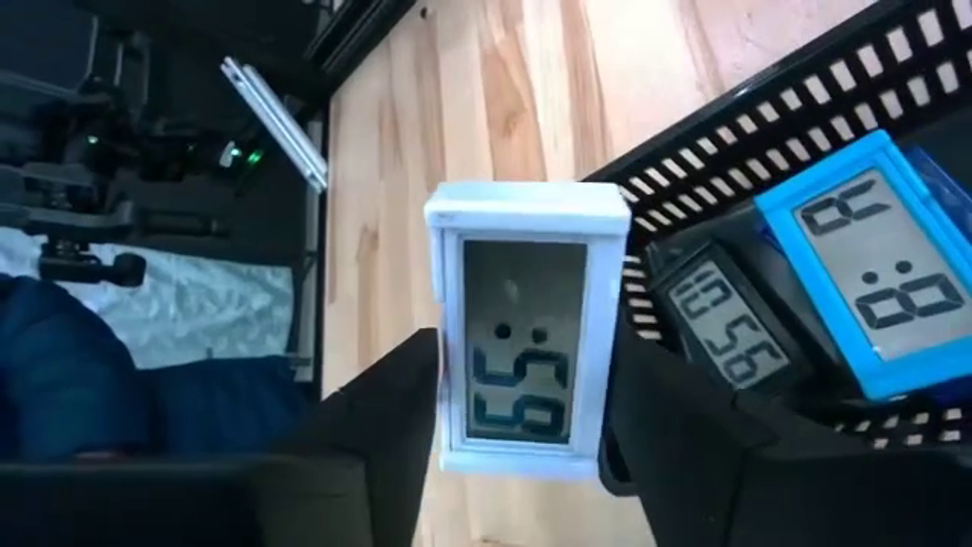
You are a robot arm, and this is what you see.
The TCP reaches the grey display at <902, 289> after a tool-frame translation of 9.5cm to the right, 0.8cm up and 1.9cm forward.
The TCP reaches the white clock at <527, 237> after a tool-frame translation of 0.3cm to the left, 3.0cm up and 1.0cm back.
